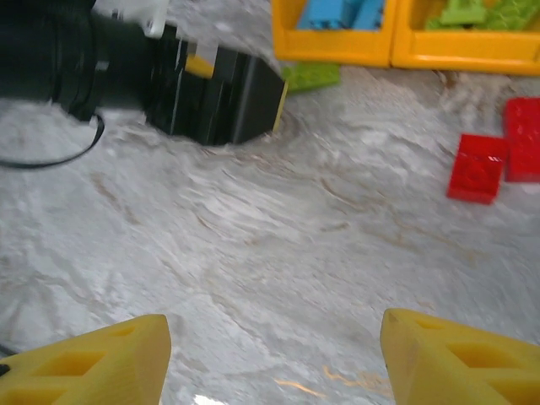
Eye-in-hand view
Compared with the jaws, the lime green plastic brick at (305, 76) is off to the right.
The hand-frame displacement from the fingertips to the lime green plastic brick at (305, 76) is 3.6cm to the right, 4.5cm up and 30.2cm forward.
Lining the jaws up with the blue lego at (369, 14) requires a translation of 9.4cm to the right and 10.1cm up.
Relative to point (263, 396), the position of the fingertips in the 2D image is higher.
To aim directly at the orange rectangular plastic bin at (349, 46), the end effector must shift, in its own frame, up.
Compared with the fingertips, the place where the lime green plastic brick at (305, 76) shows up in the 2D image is higher.
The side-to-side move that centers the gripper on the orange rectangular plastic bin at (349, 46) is 7.3cm to the right.
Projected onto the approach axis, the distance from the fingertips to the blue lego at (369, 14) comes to 28.8cm.
